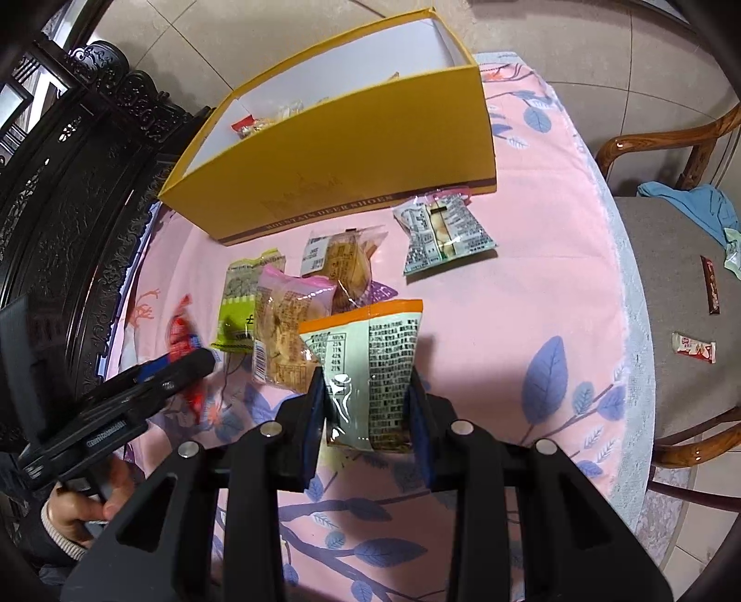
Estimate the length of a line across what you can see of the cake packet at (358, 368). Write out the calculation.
Actual size ≈ 5.7 cm
Edge pixels: (356, 449), (361, 307)
Size in pixels = sqrt((361 - 356)^2 + (449 - 307)^2) = 142 px
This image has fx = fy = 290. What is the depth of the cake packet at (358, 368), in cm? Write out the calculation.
Depth = focal length * actual size / size in pixels = 290 * 5.7 / 142 = 11.6 cm
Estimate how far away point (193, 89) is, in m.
0.392
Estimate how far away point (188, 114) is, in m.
0.390
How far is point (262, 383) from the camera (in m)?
0.212
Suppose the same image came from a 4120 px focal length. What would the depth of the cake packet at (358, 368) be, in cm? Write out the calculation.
Depth = focal length * actual size / size in pixels = 4120 * 5.7 / 142 = 165.4 cm
